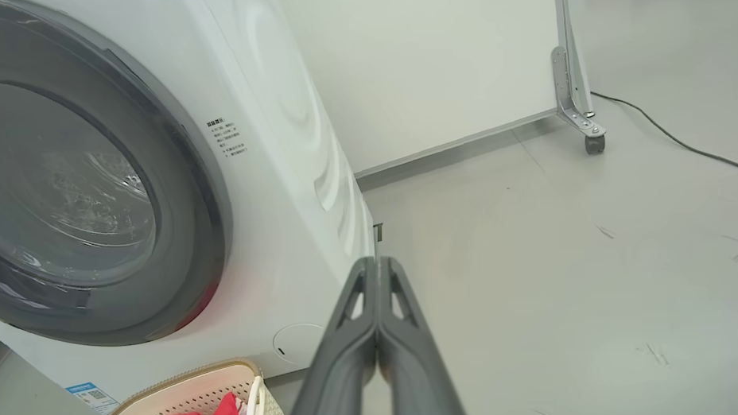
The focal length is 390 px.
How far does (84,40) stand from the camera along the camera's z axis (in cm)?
37.2

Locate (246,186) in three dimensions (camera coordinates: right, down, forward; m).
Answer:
(-0.149, -0.025, 0.479)

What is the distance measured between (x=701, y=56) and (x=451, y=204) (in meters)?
0.902

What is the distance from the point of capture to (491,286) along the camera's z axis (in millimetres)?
704

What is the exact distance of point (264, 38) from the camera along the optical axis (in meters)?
0.621

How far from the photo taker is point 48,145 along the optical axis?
1.549 feet

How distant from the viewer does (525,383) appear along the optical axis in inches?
20.63

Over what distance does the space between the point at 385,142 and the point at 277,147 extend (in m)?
0.620

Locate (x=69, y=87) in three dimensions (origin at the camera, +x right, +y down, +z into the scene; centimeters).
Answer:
(-30.3, -12.1, 40.1)

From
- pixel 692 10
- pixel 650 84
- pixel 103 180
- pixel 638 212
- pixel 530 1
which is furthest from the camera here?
pixel 692 10

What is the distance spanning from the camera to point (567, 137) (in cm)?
105.5

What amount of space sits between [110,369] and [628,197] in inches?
39.70

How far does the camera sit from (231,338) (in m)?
0.595

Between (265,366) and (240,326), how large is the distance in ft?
0.333

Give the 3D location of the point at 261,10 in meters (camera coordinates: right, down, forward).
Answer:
(-0.170, -0.306, 0.655)

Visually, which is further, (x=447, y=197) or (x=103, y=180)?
(x=447, y=197)

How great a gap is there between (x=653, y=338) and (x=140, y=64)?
27.97 inches

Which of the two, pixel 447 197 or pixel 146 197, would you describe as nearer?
pixel 146 197

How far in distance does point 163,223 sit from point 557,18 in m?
0.932

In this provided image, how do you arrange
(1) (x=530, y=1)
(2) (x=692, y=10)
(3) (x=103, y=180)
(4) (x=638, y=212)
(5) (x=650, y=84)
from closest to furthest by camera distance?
(3) (x=103, y=180) < (4) (x=638, y=212) < (1) (x=530, y=1) < (5) (x=650, y=84) < (2) (x=692, y=10)

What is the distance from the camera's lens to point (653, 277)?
0.600 m

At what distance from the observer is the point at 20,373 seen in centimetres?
102.1

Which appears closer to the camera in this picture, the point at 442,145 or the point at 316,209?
the point at 316,209
